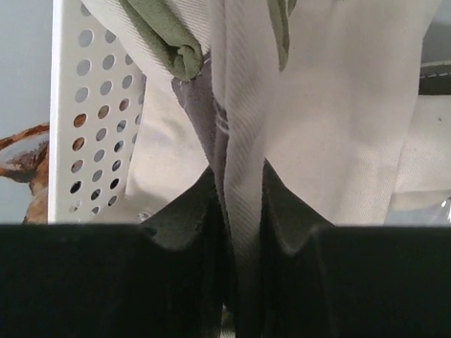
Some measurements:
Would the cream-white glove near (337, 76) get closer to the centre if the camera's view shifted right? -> Yes
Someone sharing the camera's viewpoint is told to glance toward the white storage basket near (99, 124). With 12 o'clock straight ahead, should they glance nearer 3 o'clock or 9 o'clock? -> 9 o'clock
